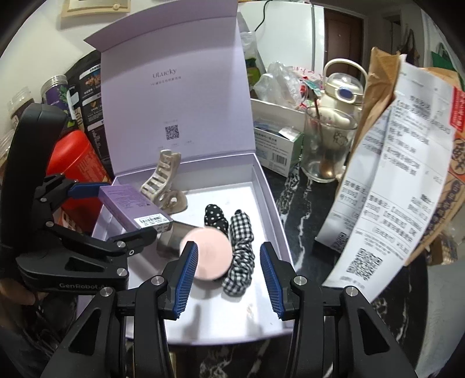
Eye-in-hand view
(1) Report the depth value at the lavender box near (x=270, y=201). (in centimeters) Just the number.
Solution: 19.1
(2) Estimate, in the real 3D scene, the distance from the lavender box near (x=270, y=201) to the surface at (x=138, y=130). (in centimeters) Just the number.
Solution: 20.4
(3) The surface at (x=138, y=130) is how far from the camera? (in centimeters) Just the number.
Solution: 22.1
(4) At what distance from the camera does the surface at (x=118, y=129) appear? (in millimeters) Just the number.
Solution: 217
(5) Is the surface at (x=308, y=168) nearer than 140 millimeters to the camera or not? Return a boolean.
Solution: false
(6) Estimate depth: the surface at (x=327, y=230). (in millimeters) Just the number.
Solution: 171
